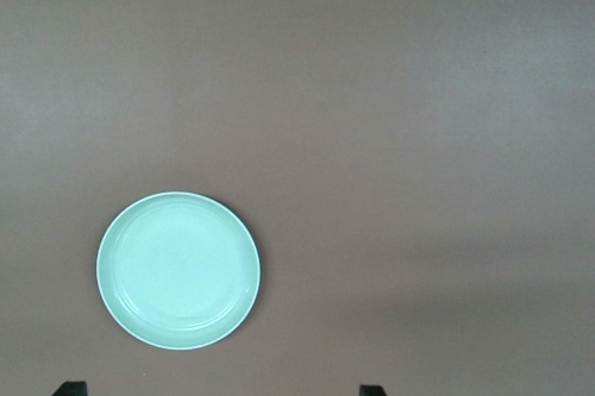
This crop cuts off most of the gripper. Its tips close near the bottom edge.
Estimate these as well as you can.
(1) Right or left: which way to slide the gripper toward the blue plate @ 179,262?
Solution: Left, no doubt.
(2) how far in front of the tool tip is the blue plate @ 179,262, along the approach
[metres] A rough figure will do.
Solution: Still 0.42 m.
